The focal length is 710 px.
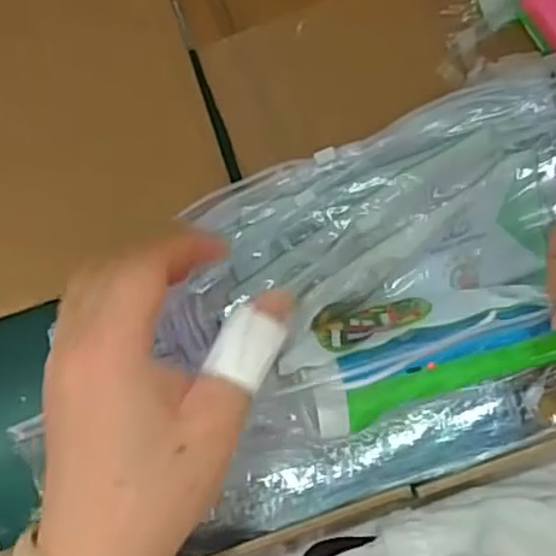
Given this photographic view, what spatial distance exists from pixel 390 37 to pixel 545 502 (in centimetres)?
27.3

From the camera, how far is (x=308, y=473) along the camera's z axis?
39.9 cm

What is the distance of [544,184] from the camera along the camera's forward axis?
0.374 meters

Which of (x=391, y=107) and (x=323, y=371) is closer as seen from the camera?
(x=323, y=371)

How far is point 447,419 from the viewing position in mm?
402

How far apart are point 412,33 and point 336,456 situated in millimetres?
251

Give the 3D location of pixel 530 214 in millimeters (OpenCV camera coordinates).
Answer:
(137, -34, 377)

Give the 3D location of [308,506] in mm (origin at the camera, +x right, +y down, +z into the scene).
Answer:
(18, 127, 396)

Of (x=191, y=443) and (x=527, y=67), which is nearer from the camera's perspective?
(x=191, y=443)

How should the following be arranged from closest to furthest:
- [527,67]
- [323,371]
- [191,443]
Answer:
1. [191,443]
2. [323,371]
3. [527,67]

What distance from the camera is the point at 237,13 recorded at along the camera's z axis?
1.414 ft

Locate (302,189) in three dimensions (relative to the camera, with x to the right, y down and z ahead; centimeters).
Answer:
(1.4, -4.7, 38.0)

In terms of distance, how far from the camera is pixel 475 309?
13.19 inches

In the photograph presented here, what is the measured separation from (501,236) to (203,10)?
0.224 meters

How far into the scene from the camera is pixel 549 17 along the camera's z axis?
15.04 inches

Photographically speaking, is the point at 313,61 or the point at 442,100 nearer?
the point at 442,100

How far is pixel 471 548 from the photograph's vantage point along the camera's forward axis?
32.8cm

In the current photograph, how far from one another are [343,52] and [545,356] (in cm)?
21.2

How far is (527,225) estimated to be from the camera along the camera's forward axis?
0.377 meters

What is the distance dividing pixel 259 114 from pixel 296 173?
65 mm

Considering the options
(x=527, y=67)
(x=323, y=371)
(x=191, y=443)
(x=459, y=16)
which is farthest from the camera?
(x=459, y=16)

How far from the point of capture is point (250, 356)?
0.900 feet

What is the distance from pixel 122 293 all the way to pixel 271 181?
5.44 inches
